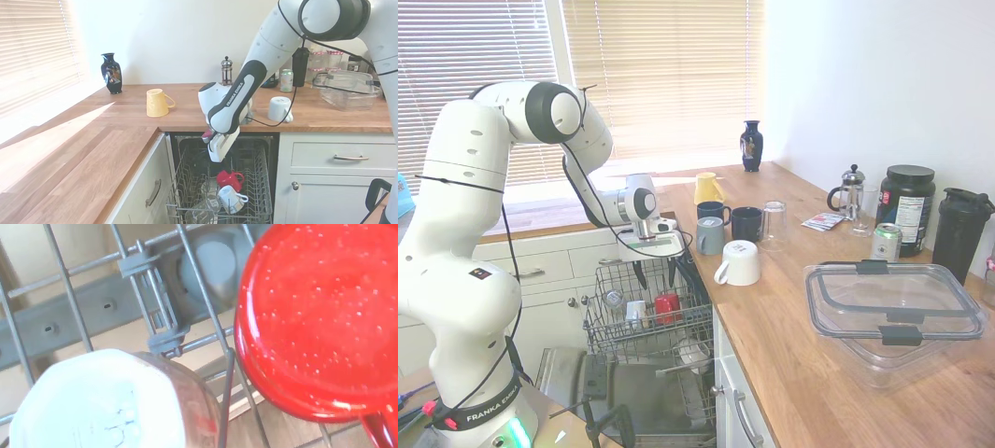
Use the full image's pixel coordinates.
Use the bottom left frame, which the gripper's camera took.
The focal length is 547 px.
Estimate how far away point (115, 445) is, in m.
0.187
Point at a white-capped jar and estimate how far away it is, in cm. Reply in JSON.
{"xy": [111, 426], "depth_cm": 18.9}
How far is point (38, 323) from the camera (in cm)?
31.2
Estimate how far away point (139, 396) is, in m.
0.191
